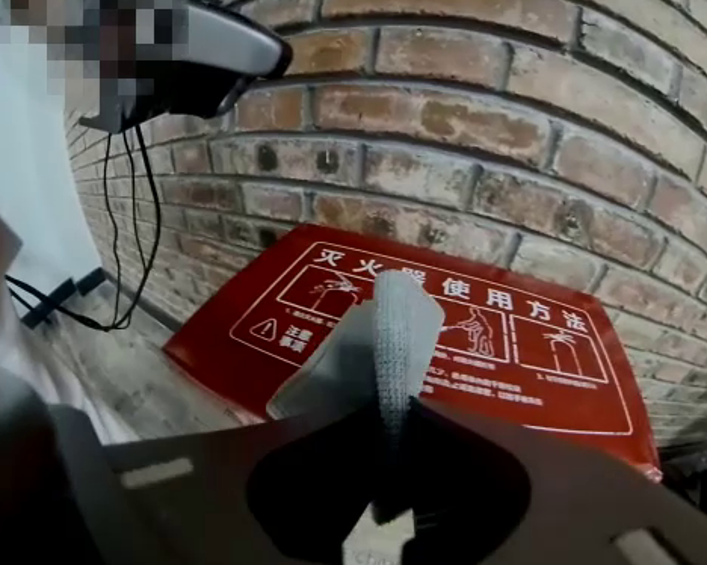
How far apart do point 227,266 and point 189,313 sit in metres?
0.377

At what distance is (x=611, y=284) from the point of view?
0.167 m

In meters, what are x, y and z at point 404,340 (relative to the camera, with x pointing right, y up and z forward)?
(0.021, -0.025, 0.094)

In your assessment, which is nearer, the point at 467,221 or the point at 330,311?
the point at 330,311

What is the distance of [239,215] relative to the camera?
0.346m

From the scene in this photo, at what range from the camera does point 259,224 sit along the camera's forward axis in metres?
0.339

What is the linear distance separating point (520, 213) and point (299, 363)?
238 mm

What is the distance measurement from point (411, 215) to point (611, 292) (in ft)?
0.890

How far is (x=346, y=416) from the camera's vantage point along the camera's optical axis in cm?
7.6

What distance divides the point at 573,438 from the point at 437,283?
0.152 meters

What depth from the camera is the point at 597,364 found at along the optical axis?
108 millimetres

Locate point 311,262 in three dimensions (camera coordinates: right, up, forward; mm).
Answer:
(-38, 19, 211)

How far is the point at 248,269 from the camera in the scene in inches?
8.01

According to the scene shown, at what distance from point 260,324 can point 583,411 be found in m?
0.227

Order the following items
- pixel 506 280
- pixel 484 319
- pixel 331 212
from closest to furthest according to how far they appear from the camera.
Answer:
pixel 484 319
pixel 506 280
pixel 331 212

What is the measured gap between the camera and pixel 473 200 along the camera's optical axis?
20.2 centimetres

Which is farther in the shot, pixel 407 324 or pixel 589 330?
pixel 589 330

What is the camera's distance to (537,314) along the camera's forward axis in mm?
151

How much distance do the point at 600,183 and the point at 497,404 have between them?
23.2cm

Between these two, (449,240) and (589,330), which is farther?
(449,240)

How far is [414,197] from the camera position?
8.94 inches

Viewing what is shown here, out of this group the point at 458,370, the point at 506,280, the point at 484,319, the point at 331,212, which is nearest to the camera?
the point at 458,370

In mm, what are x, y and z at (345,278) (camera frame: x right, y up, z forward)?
(-7, 3, 192)
